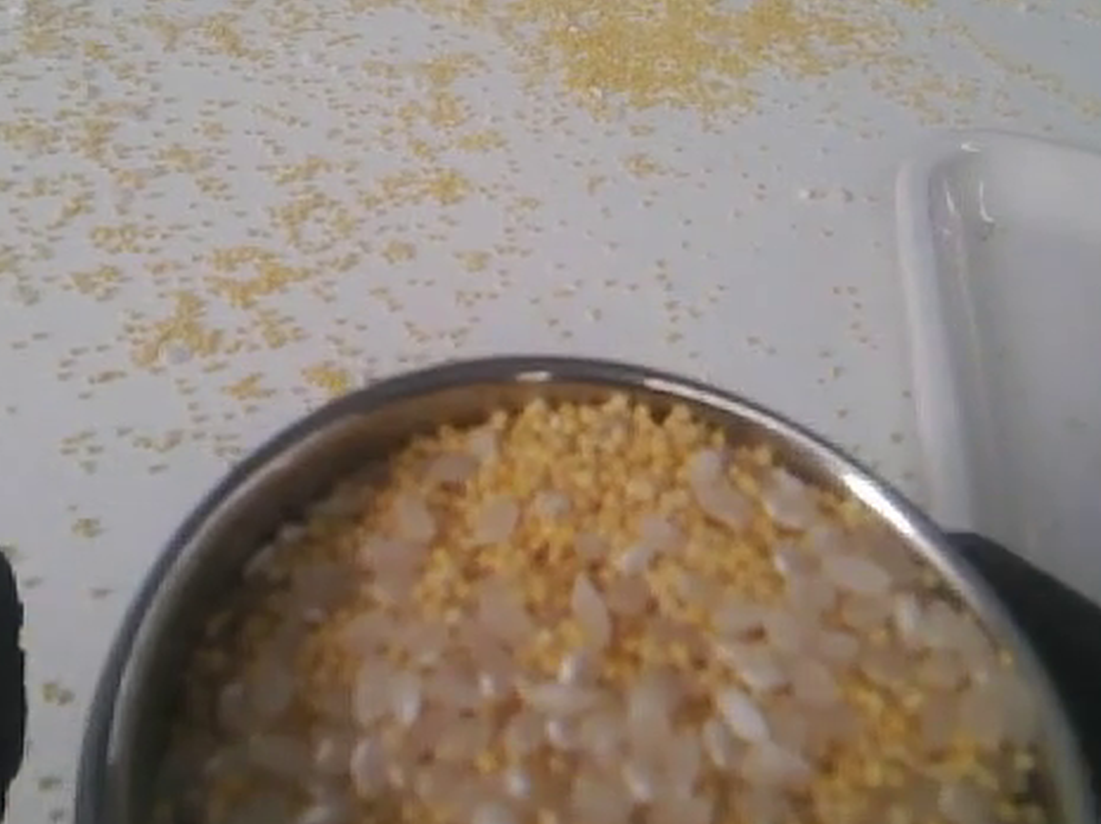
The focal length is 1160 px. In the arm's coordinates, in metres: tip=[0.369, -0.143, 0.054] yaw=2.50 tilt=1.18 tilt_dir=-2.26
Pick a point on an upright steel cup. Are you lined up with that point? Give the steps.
Upright steel cup: at (171, 600)
Spot straight below the gripper: (468, 620)
Offset right in the picture: about -0.027 m
Offset up in the picture: about -0.016 m
Picture right, in the arm's axes = (cos(yaw), sin(yaw)) = (cos(2.50), sin(2.50)) = (-0.801, 0.598)
Picture up, in the arm's axes = (-sin(yaw), cos(yaw)) = (-0.598, -0.801)
Move = offset right * picture right + offset up * picture up = -0.027 * (-0.801, 0.598) + (-0.016) * (-0.598, -0.801) = (0.031, -0.003) m
New position = tip + move = (0.369, -0.143) + (0.031, -0.003) = (0.400, -0.146) m
Distance to move = sqrt(0.031^2 + (-0.003)^2) = 0.031 m
Lined up (within 0.02 m)? 0.031 >= 0.02, so no
